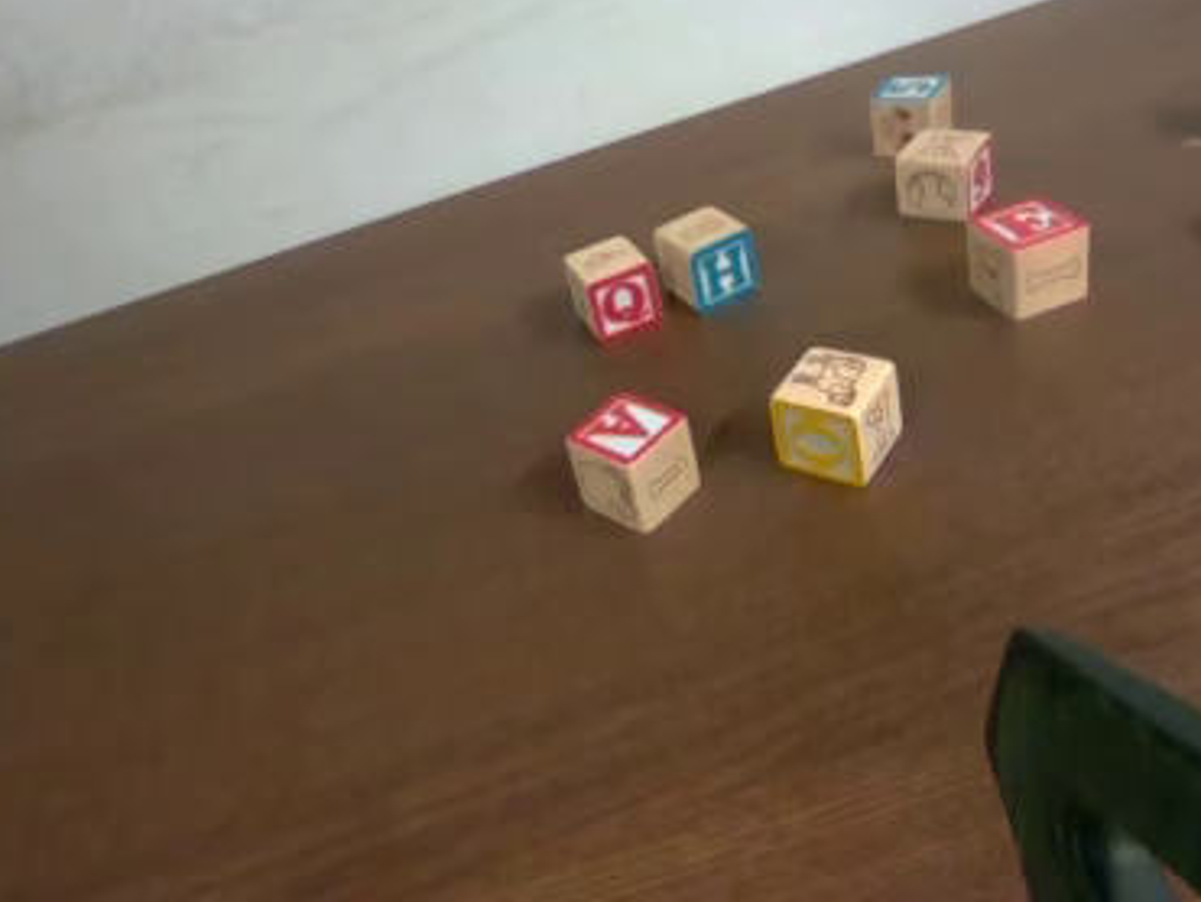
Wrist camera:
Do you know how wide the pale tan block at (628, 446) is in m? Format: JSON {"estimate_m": 0.042}
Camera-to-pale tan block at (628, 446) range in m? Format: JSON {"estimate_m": 0.342}
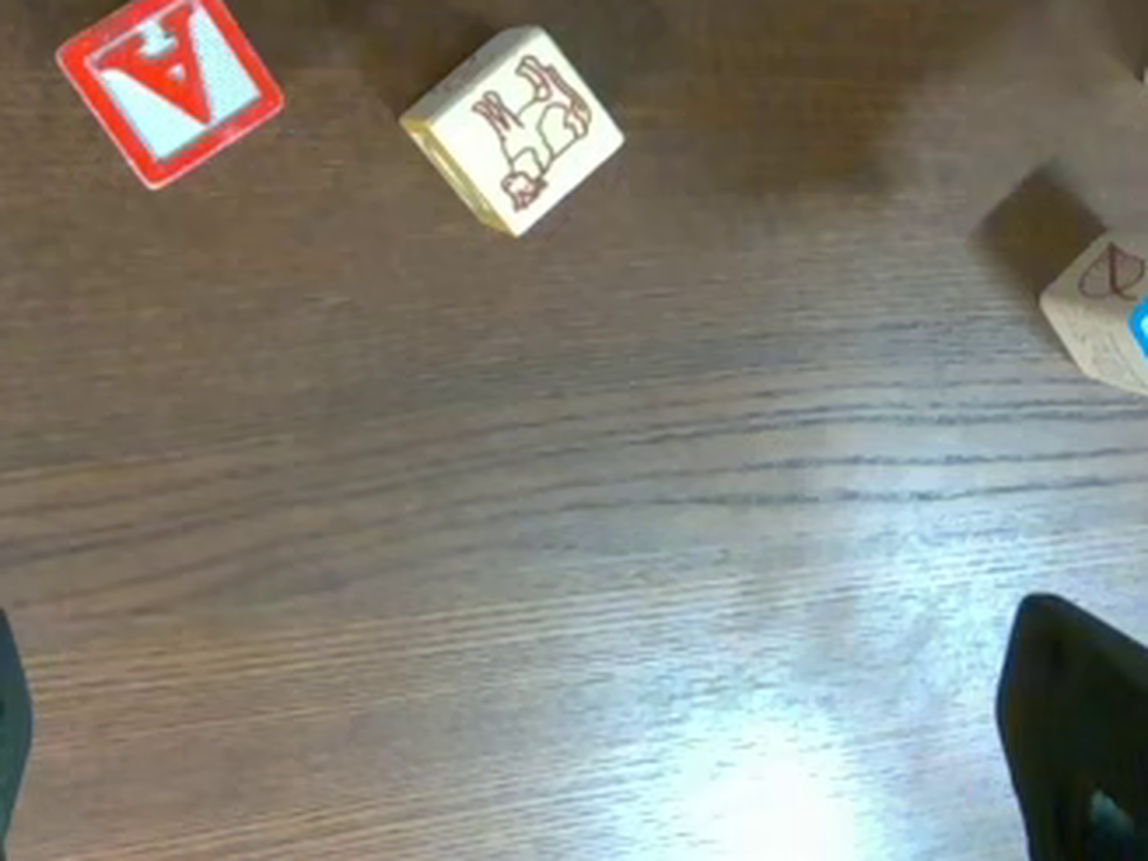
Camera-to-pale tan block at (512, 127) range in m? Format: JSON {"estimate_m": 0.225}
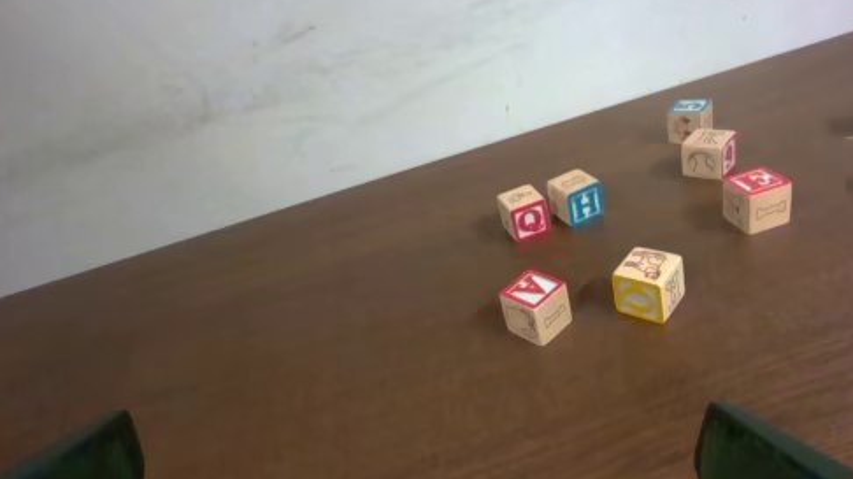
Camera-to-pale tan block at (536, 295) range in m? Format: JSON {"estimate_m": 0.341}
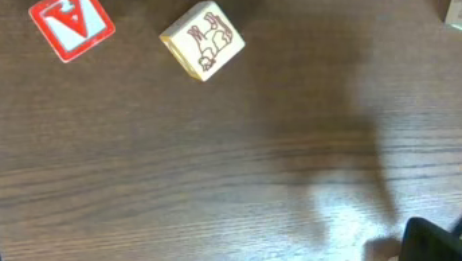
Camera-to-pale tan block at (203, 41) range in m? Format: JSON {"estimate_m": 0.226}
